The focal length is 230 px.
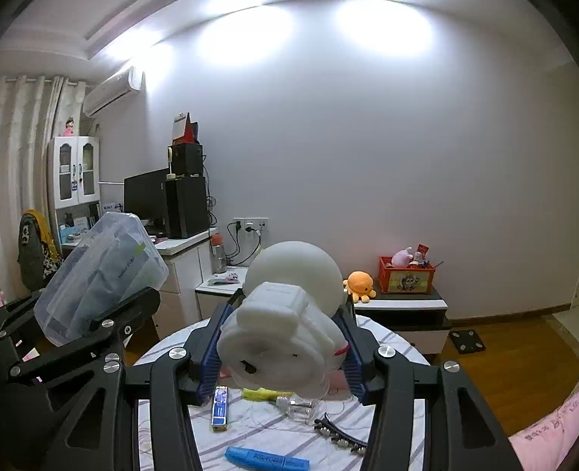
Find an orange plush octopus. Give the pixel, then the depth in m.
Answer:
[361, 286], 1.177 m

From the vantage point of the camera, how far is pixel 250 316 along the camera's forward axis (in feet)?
0.23

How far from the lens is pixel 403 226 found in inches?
53.09

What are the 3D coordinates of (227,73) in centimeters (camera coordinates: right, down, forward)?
(-41.9, -116.0, 133.1)

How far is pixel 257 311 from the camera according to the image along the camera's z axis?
0.07 metres

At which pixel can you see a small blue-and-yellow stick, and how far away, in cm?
(220,409), 25.1 cm

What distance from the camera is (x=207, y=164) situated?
1.50 meters

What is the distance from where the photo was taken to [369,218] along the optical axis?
1.38 m

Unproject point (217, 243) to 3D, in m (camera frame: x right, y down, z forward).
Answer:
(-0.465, 0.051, 1.470)

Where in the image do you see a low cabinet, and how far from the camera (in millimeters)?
[402,312], 1078 millimeters

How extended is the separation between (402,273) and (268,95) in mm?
1360

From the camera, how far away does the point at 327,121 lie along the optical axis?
1301 millimetres

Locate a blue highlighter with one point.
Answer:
[268,461]

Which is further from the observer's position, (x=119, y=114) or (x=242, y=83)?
(x=119, y=114)

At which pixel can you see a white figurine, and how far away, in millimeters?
[285,324], 68 millimeters

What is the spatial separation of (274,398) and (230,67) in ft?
5.97

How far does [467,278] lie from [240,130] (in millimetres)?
1876

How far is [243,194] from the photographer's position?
1502 millimetres

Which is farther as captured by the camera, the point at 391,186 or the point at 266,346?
the point at 391,186

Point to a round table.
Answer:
(406,350)

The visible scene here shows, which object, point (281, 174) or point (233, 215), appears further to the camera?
point (233, 215)

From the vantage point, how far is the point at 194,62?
135.0 centimetres

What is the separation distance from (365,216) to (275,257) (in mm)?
1373
